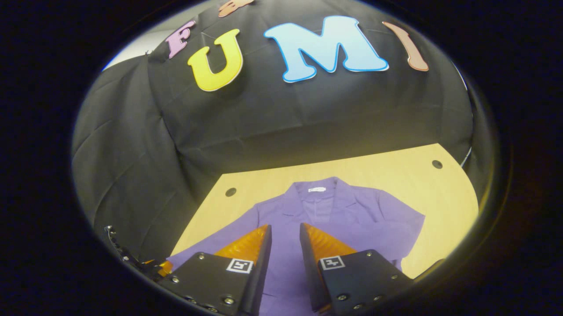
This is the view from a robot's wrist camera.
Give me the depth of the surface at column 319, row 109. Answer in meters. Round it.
Around 0.43 m.
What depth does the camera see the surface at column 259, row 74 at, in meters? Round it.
Around 0.40 m.
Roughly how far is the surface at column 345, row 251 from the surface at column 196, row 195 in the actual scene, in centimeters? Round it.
Around 110 cm.
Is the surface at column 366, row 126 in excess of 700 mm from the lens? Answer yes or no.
No.
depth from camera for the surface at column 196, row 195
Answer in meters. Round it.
Around 0.90 m.
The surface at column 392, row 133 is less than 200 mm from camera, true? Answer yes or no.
No.
